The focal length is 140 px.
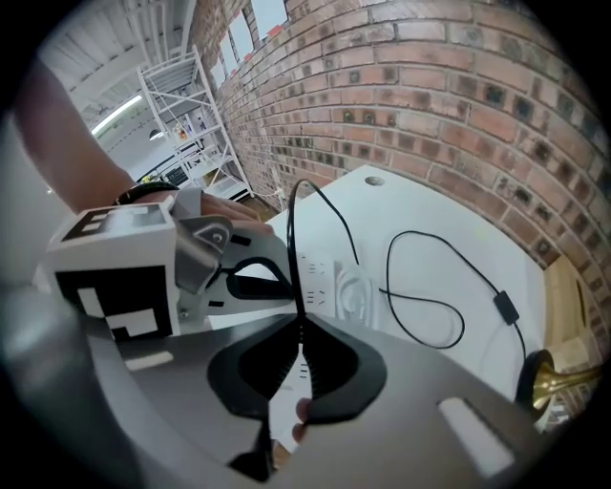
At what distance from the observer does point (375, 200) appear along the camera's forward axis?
0.320 m

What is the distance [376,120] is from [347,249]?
40.2 cm

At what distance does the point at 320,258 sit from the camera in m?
0.210

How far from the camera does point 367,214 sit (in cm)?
29.3

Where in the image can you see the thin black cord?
(291, 249)

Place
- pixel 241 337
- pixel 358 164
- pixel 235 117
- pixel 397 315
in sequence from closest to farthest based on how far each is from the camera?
pixel 241 337
pixel 397 315
pixel 358 164
pixel 235 117

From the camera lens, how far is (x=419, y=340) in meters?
0.134

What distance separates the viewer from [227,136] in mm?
1302

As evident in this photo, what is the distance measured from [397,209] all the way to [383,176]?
0.545ft

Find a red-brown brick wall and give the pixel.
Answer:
(458, 87)

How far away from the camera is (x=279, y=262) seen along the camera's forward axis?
131 millimetres

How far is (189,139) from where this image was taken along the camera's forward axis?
44.27 inches

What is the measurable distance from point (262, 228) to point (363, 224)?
0.225 metres

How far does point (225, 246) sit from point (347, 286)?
144 millimetres

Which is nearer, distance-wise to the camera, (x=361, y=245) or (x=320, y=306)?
(x=320, y=306)

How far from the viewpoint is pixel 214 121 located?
1.326 metres

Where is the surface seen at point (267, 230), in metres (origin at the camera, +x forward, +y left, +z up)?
(0.116, 0.030, 0.010)

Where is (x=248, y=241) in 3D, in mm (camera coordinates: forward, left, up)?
(107, 42, 1)

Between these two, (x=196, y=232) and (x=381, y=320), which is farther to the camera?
(x=381, y=320)
